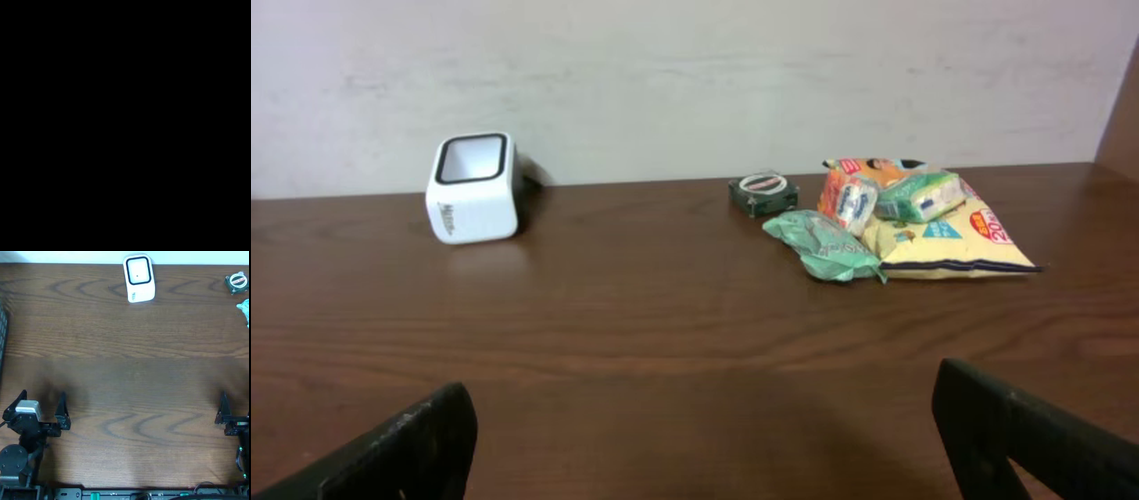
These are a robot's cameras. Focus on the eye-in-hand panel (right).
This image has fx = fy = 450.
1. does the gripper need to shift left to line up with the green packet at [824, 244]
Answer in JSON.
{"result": false}
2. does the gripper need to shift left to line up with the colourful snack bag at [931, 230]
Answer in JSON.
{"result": false}
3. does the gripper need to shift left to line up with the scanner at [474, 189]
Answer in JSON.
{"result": true}
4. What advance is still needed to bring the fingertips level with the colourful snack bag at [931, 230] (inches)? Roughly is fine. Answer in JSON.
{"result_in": 11}
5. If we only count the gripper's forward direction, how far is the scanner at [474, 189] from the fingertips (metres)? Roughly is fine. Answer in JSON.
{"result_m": 0.37}
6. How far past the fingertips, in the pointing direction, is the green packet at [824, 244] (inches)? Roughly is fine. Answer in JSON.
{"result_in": 12}
